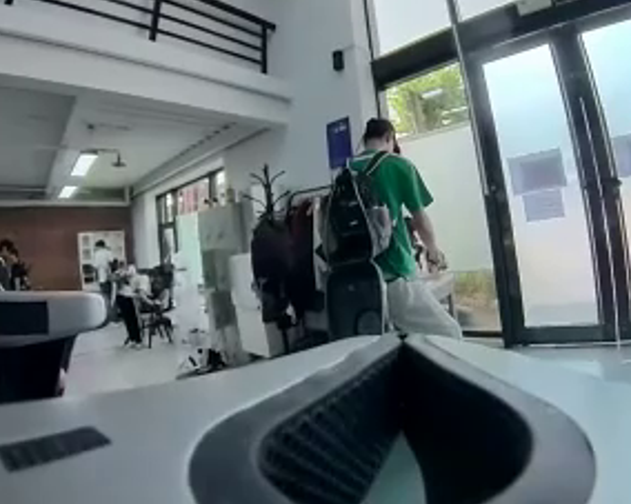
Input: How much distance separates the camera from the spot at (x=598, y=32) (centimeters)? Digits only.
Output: 146
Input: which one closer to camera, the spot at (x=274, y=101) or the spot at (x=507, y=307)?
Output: spot at (x=507, y=307)
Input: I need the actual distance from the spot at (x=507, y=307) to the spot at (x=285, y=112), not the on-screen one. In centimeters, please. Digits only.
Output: 284
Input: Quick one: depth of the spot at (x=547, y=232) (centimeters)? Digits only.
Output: 203
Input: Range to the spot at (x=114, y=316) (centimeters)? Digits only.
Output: 553
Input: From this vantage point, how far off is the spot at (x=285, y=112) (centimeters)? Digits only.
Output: 342
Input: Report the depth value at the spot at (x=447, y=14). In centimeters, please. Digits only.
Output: 229
